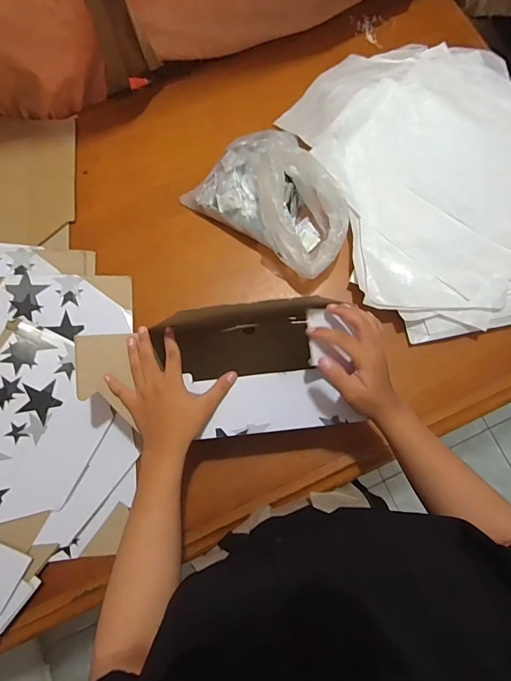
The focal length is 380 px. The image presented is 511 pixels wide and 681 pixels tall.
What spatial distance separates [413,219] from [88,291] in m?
0.529

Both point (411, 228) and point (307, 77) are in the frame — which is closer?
point (411, 228)

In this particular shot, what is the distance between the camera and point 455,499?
0.402 m

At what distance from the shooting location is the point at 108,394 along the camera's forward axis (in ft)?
1.580

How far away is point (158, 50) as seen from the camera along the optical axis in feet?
2.098

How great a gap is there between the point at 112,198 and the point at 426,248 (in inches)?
20.93

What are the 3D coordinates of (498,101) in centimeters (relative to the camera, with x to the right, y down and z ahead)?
(41.0, -40.3, 64.6)

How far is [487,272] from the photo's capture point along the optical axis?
58.0 centimetres

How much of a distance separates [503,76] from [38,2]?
29.27 inches

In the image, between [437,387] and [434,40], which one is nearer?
[437,387]

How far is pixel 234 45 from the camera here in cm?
71.2

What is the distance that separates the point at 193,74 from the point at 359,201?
42.3cm

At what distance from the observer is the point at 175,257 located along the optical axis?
0.654 m

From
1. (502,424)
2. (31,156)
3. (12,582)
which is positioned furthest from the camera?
(502,424)

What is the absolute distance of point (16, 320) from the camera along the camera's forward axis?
568 millimetres

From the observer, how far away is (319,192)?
0.580 metres

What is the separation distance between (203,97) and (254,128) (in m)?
0.122

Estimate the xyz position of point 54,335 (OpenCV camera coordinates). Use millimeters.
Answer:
(-301, -7, 573)

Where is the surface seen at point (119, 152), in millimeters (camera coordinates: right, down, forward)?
(-245, -338, 689)

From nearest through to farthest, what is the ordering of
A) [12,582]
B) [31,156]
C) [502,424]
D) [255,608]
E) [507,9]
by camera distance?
[255,608]
[12,582]
[31,156]
[507,9]
[502,424]

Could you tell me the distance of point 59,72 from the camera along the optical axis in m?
0.626

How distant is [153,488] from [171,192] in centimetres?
49.7
